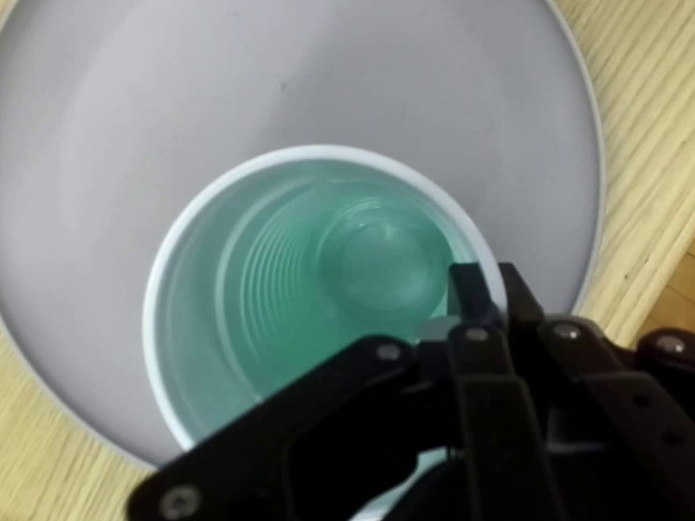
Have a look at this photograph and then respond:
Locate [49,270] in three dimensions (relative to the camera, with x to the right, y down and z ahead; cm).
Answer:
(-13.1, 0.4, 28.5)

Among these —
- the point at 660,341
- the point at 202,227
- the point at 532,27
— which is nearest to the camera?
the point at 660,341

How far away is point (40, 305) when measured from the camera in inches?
11.28

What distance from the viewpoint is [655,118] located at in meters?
0.266

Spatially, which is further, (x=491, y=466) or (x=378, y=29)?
(x=378, y=29)

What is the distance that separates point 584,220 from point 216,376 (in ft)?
0.555

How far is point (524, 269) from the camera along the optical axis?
27.1 cm

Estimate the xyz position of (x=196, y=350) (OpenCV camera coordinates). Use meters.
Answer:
(-0.041, 0.024, 0.175)

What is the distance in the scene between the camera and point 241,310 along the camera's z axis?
20.0cm

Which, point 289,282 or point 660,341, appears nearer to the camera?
point 660,341

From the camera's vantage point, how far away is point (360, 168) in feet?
0.536

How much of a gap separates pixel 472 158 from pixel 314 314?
0.096 m

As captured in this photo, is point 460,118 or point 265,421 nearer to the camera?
point 265,421

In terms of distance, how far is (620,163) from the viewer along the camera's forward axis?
10.51 inches

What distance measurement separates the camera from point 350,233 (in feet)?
0.834

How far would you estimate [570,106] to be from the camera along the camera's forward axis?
0.863 ft

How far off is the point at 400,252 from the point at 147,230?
0.113 m

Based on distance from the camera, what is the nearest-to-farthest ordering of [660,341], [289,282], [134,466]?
1. [660,341]
2. [289,282]
3. [134,466]

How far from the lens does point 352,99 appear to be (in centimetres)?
27.2

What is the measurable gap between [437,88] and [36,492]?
25.8cm

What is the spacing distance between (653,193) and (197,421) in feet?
0.692

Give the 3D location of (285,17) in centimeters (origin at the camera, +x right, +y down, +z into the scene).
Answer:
(-2.7, -10.4, 27.1)

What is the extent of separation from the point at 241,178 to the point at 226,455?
0.077 m
